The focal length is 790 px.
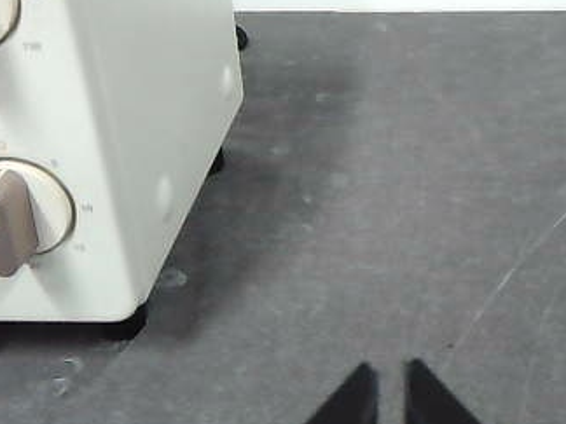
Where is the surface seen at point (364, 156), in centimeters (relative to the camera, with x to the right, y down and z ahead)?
(4.7, -3.3, 45.9)

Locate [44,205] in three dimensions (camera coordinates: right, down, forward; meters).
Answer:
(-0.079, -0.002, 0.278)

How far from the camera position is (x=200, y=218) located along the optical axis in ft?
1.356

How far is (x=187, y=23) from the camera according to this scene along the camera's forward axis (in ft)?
1.161

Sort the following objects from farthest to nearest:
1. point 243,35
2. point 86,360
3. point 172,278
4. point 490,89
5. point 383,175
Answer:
point 243,35
point 490,89
point 383,175
point 172,278
point 86,360

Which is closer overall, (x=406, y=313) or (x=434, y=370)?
(x=434, y=370)

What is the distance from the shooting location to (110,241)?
28.6 centimetres

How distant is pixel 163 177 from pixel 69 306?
6.1 cm

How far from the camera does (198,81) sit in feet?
1.219

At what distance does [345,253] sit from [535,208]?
10.6cm

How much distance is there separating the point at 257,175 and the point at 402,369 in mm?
177

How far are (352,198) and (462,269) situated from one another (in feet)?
0.281

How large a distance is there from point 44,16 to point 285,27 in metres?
0.440

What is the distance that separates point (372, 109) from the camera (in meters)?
0.517

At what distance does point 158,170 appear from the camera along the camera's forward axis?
0.319 metres

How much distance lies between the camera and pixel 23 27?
0.810 feet

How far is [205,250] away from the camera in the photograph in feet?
1.275

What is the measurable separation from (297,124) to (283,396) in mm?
239

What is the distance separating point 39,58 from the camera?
0.252 m

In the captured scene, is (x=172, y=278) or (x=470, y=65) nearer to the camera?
(x=172, y=278)

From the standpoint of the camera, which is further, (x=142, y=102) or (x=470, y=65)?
(x=470, y=65)

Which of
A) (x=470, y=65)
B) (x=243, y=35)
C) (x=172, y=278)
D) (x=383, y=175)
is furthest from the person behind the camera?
(x=243, y=35)

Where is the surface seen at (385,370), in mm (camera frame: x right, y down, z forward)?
(40, 62, 306)
